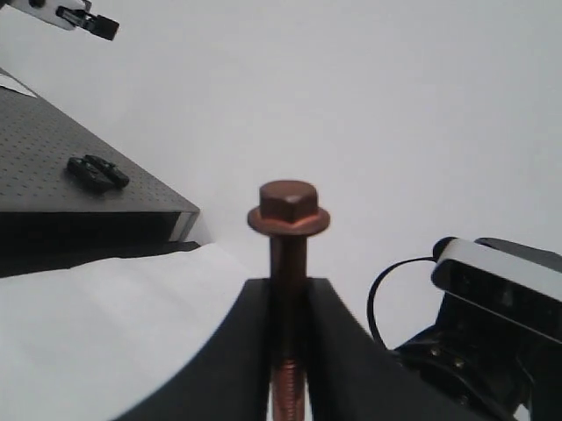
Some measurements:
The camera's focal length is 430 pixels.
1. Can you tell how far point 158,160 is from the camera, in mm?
Approximately 1002 mm.
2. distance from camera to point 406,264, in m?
Approximately 0.773 m.
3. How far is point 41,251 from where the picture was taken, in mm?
Approximately 613 mm.
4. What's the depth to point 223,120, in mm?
Approximately 930 mm.
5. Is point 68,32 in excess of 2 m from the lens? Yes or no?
No.
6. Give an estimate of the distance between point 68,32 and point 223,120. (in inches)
Approximately 20.1 in.
